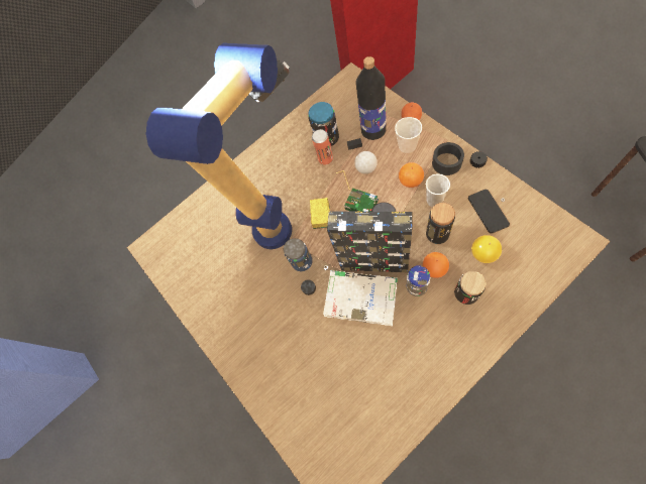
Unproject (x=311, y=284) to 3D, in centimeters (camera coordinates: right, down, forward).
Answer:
(-3.5, 13.1, 124.0)

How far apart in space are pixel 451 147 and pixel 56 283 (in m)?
2.406

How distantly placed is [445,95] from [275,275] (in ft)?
6.125

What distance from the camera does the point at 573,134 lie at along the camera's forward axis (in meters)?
2.307

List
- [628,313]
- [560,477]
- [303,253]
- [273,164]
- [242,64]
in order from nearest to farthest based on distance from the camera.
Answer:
[242,64] → [303,253] → [273,164] → [560,477] → [628,313]

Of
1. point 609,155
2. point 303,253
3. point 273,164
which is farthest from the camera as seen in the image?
point 609,155

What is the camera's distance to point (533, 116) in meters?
2.392

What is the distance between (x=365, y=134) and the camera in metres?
1.412

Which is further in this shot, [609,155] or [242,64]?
[609,155]

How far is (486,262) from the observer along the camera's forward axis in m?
1.166

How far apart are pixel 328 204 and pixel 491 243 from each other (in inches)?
20.00

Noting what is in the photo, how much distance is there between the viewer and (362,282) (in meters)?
1.206

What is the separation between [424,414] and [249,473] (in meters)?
1.208

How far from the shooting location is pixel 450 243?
1240mm

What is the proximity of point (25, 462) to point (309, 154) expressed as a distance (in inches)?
85.13

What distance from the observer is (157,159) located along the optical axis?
2714 mm

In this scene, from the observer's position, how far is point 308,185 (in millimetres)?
1399

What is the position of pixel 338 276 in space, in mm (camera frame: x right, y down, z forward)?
(47, 105, 1225)

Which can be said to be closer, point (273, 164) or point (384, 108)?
point (384, 108)

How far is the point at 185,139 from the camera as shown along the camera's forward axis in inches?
29.39

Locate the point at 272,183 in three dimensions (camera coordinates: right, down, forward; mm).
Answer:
(-179, -207, 1425)

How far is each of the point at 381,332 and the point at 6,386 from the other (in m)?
1.656

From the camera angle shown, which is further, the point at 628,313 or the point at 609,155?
the point at 609,155
